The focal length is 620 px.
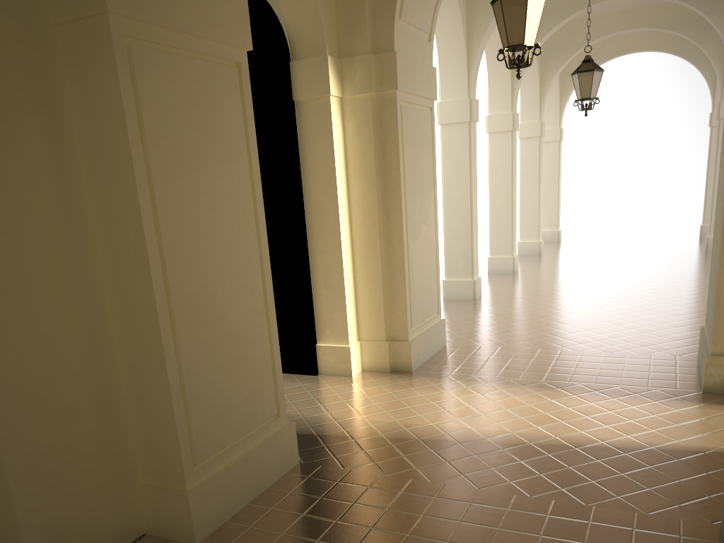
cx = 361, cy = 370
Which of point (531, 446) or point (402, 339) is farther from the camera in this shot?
point (402, 339)

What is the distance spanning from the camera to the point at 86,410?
14.0ft

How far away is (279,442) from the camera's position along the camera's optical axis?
18.3 feet

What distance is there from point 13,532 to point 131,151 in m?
2.52

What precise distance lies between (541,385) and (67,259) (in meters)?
5.50

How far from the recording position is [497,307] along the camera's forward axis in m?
12.3

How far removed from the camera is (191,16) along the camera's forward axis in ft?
14.0

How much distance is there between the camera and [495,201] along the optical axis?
16.2 metres

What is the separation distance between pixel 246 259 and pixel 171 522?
2144 millimetres

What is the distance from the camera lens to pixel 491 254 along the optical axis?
54.6ft

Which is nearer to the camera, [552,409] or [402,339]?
[552,409]

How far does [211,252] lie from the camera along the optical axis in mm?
4645

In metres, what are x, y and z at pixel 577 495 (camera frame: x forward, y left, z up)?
(4.95, -1.73, -1.00)

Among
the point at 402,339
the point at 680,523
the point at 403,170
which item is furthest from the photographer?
the point at 402,339

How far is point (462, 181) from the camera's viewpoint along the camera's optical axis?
41.5ft

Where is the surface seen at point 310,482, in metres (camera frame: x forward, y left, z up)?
(5.50, 0.46, -1.00)

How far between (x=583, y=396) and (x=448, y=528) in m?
3.26

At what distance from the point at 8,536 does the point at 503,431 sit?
4.39 metres

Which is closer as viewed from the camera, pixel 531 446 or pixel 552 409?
pixel 531 446

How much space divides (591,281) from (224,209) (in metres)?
11.7

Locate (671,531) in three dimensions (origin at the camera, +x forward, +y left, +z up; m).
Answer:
(4.37, -2.19, -1.14)

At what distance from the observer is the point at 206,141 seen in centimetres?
452

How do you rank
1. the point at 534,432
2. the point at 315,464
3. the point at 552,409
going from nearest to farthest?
the point at 315,464, the point at 534,432, the point at 552,409
